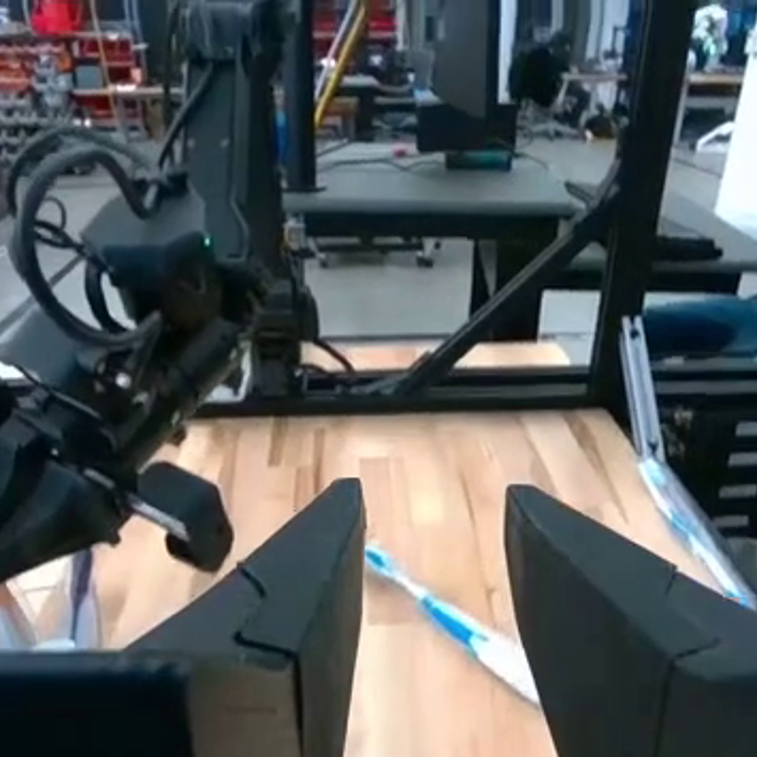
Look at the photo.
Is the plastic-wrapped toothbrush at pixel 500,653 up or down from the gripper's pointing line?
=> Go down.
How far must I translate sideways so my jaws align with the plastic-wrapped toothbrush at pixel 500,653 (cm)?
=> 7.3cm to the right, more or less.
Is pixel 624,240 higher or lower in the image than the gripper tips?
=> In the image, pixel 624,240 appears higher than the gripper tips.
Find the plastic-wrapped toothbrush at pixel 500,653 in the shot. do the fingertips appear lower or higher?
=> In the shot, the fingertips appear higher than the plastic-wrapped toothbrush at pixel 500,653.
